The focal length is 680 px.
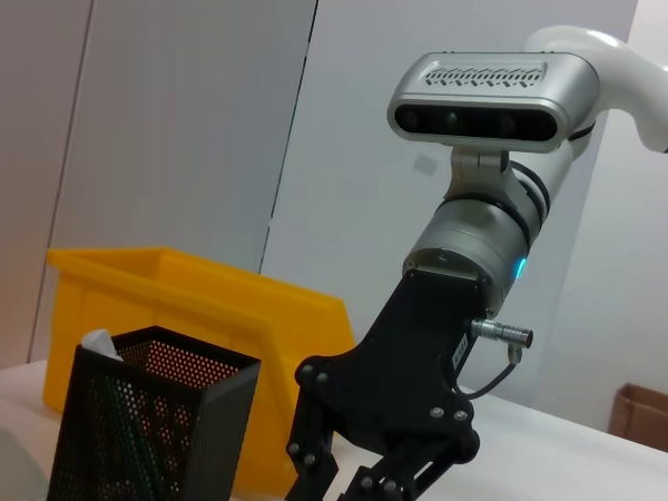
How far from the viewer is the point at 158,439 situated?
32.2 centimetres

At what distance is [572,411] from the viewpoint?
8.398 feet

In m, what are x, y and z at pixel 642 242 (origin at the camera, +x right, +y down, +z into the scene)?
(1.111, -0.030, 2.461)

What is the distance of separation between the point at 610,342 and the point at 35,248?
7.687 feet

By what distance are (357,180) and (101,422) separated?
24.80 inches

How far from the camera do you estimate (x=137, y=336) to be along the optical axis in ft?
1.250

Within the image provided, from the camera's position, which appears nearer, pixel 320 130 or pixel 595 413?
pixel 320 130

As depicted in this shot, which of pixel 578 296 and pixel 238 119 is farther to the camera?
pixel 578 296

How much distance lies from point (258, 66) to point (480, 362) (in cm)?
46.4

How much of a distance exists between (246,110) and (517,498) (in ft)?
1.738

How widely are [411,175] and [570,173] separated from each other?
196 mm

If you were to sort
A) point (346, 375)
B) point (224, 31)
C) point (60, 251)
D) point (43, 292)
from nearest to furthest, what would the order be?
point (346, 375) → point (60, 251) → point (43, 292) → point (224, 31)

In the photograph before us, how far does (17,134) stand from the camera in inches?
20.80

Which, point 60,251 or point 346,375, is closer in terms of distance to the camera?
point 346,375

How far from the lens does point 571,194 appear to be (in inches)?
32.61

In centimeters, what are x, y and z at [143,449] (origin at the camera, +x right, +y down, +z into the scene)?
(-9.1, 9.5, 32.5)

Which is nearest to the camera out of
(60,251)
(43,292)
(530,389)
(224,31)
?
(60,251)

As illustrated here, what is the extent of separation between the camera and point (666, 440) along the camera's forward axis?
2388mm

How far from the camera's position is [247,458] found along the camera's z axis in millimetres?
449

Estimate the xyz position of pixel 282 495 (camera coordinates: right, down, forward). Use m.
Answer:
(-0.035, 0.167, 0.462)

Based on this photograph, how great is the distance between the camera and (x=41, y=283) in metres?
0.589

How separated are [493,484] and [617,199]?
215.4 cm

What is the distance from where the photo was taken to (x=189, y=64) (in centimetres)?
70.5
